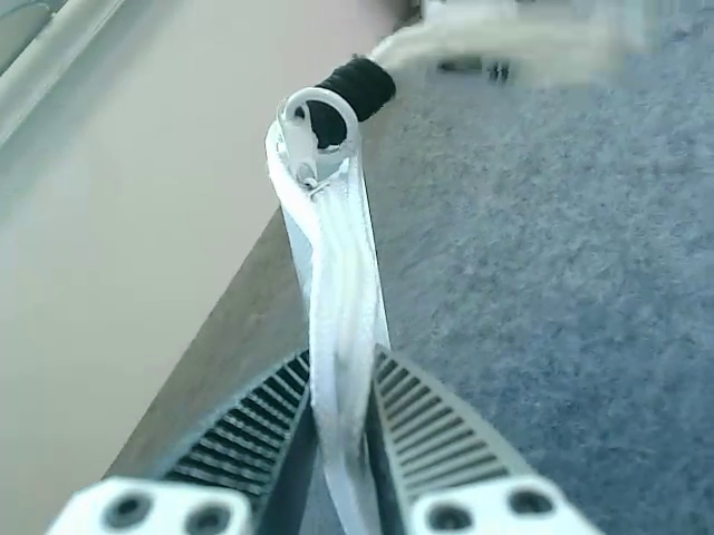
depth of the spot at pixel (530, 151)
Roughly is fine.
0.36 m
Quick one: the spot at pixel (461, 143) nearer the lens than the spot at pixel (276, 78)?
yes
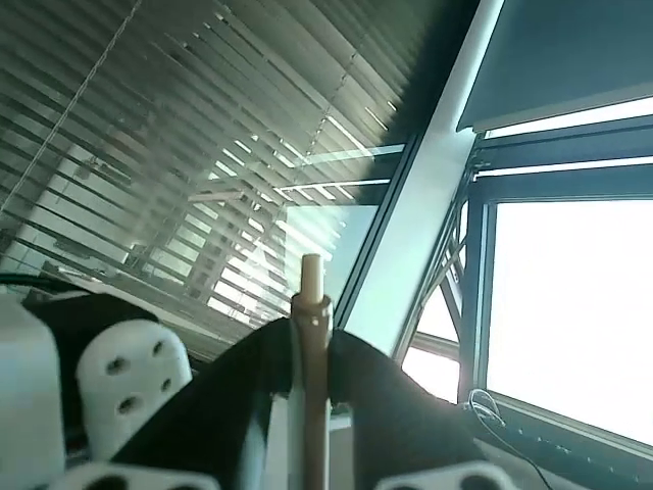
depth of the spot at pixel (70, 397)
Roughly is fine.
0.10 m
Quick one: the spot at pixel (579, 354) nearer the lens than the spot at pixel (410, 160)?
yes
